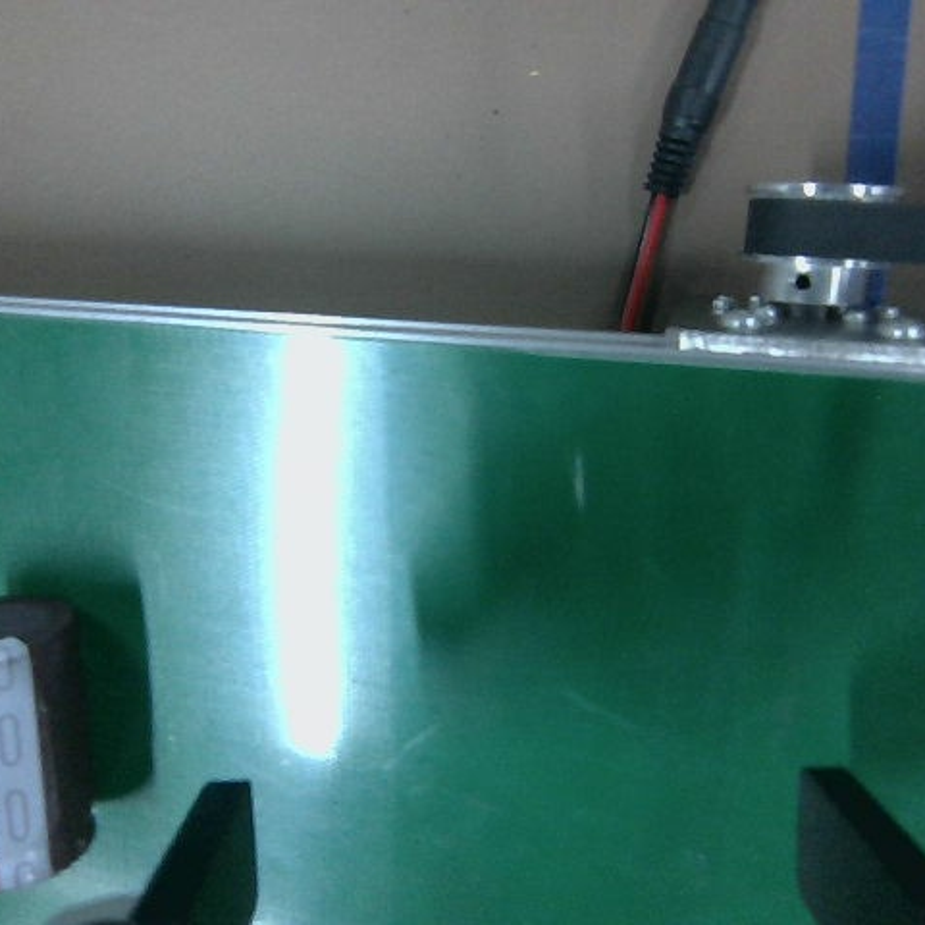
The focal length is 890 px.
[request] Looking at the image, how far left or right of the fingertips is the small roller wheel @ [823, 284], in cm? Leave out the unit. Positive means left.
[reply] -5.5
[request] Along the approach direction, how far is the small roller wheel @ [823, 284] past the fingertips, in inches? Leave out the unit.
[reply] 0.3
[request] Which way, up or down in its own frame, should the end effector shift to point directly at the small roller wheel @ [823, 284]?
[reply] up
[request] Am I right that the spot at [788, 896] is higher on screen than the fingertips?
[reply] no
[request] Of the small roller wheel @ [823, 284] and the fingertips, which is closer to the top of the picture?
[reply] the small roller wheel @ [823, 284]
